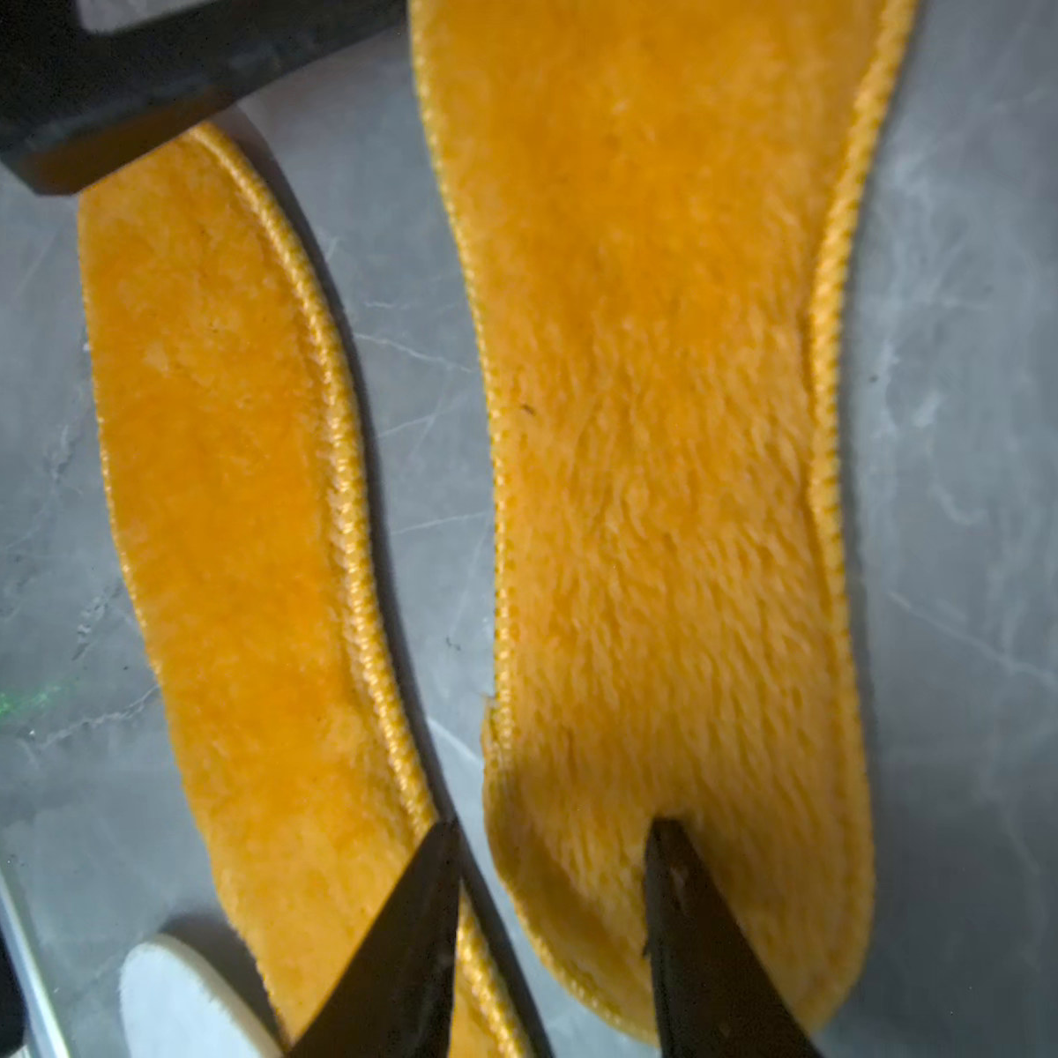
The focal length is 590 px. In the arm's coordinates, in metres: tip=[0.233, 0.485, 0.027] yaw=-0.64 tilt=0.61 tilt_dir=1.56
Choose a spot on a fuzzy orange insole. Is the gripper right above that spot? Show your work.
Fuzzy orange insole: pixel (650, 141)
Spot straight below the gripper: (564, 847)
Offset right in the image: about 0.014 m
Offset up in the image: about 0.103 m
Image right, in the arm's axes = (cos(yaw), sin(yaw)) = (cos(-0.64), sin(-0.64)) = (0.802, -0.597)
Image up, in the arm's axes = (-sin(yaw), cos(yaw)) = (0.597, 0.802)
Move = offset right * image right + offset up * image up = 0.014 * (0.802, -0.597) + 0.103 * (0.597, 0.802) = (0.073, 0.074) m
Goal = tip + move = (0.233, 0.485) + (0.073, 0.074) = (0.306, 0.559) m
Distance to move = sqrt(0.073^2 + 0.074^2) = 0.104 m
Lined up (within 0.02 m)? 0.104 >= 0.02, so no
